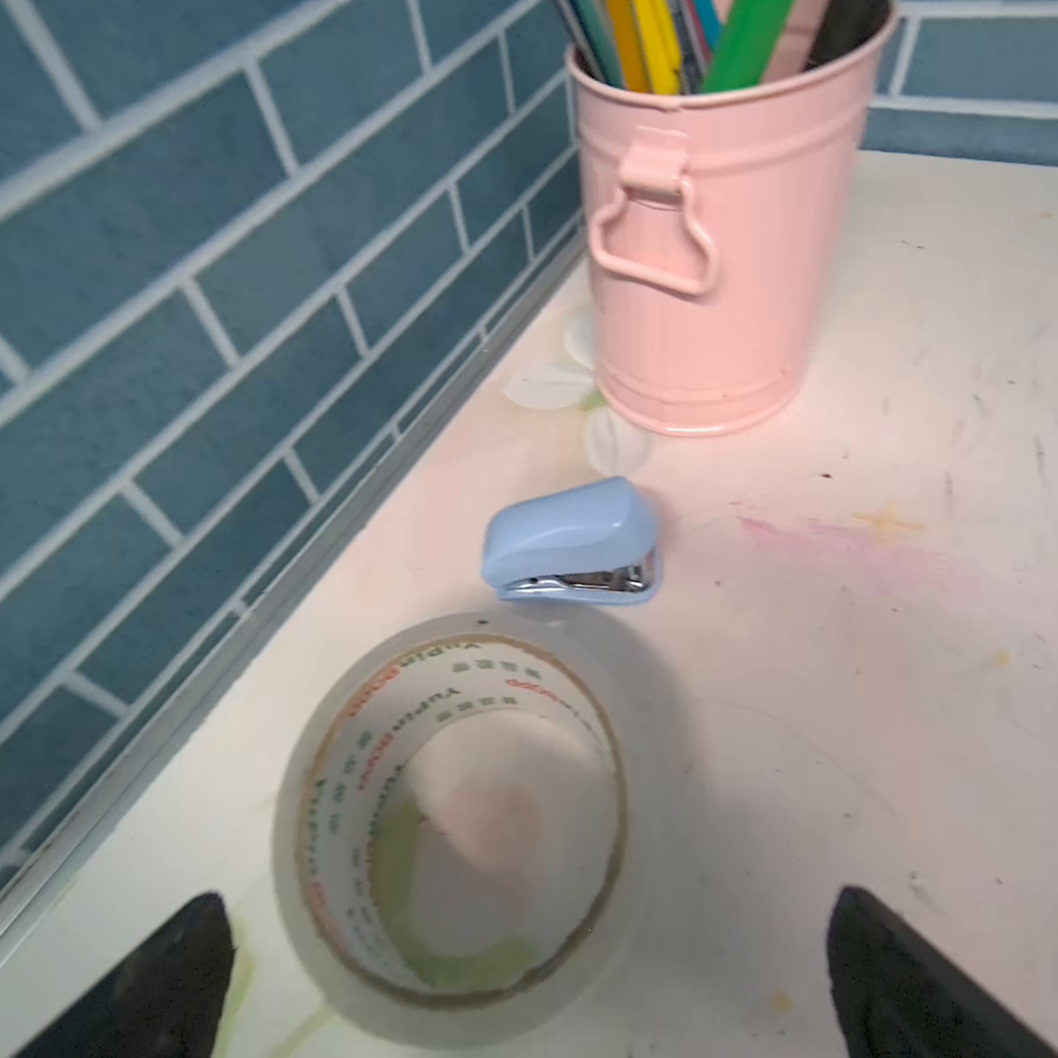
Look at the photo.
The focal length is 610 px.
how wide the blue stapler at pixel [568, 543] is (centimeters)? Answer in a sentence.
The blue stapler at pixel [568, 543] is approximately 5.8 cm in width.
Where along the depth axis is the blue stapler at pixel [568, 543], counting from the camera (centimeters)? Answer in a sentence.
The estimated depth of the blue stapler at pixel [568, 543] from the camera is 19.6 cm.
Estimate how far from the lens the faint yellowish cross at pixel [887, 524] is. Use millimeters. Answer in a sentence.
Looking through the camera, the faint yellowish cross at pixel [887, 524] is about 214 mm away.
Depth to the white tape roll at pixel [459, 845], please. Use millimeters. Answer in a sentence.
The camera is separated from the white tape roll at pixel [459, 845] by 179 mm.
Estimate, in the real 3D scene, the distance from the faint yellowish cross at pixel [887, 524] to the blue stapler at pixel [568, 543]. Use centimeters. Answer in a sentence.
Between the faint yellowish cross at pixel [887, 524] and the blue stapler at pixel [568, 543], the distance is 11.6 cm.
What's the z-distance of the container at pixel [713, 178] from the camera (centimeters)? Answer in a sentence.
The container at pixel [713, 178] has a depth from the camera of 17.8 cm.
